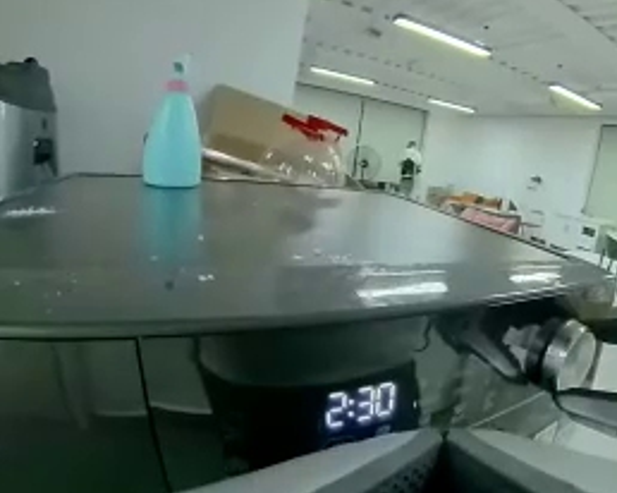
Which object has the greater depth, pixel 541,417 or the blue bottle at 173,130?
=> the blue bottle at 173,130
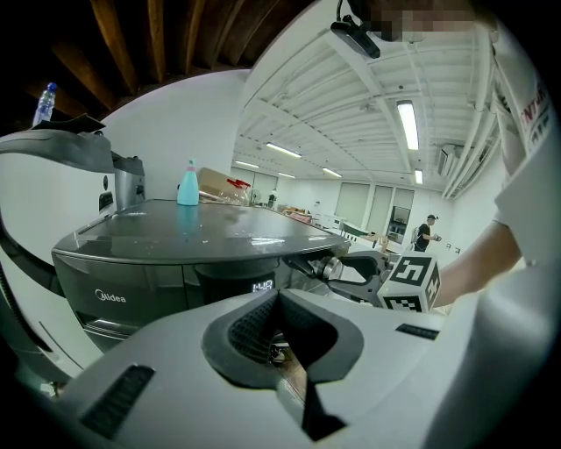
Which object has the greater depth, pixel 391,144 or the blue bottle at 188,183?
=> pixel 391,144
